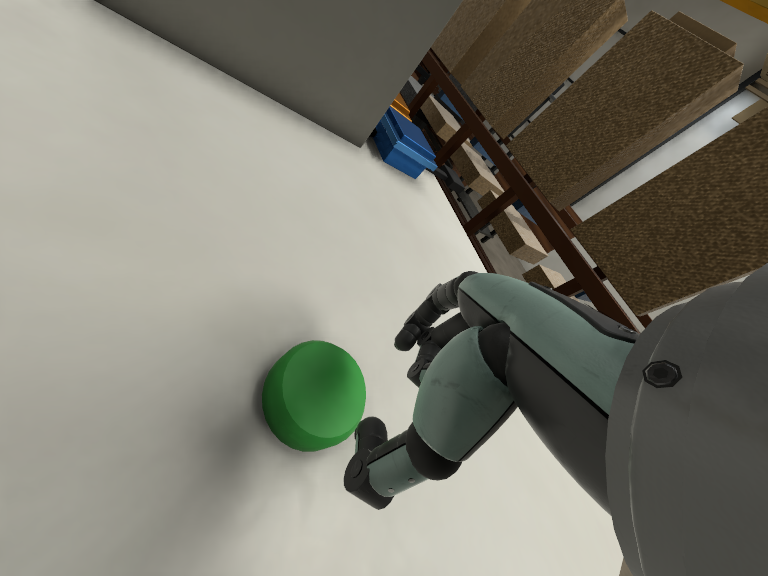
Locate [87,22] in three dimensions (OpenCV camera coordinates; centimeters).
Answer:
(-23.9, -21.4, 22.0)

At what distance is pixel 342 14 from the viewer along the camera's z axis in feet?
0.955

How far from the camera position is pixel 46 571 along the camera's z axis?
9.0 centimetres

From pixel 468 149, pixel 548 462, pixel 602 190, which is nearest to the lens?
pixel 548 462

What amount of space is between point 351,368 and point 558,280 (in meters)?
1.489

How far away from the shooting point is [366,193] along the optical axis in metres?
0.369

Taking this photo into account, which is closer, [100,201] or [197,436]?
[197,436]

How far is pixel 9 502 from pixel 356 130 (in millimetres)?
447

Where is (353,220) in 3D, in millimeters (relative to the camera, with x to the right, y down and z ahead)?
(-35, -78, 314)

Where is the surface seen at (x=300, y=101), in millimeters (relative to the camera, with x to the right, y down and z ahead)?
(-107, -240, 351)

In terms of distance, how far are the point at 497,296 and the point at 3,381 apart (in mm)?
184

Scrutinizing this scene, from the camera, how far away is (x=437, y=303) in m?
0.148

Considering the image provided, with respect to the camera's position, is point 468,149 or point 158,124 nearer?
point 158,124

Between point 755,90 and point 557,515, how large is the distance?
4024mm

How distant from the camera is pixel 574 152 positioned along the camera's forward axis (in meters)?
1.036

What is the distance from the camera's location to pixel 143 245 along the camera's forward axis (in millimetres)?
160

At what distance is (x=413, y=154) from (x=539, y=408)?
0.473m

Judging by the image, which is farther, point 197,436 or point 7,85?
point 7,85

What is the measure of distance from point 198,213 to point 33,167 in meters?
0.074

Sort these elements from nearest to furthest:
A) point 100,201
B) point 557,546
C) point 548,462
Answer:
1. point 100,201
2. point 557,546
3. point 548,462

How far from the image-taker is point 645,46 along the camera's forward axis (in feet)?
2.995

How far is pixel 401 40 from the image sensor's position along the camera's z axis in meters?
0.326

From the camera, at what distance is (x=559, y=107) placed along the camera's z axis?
1.089 metres
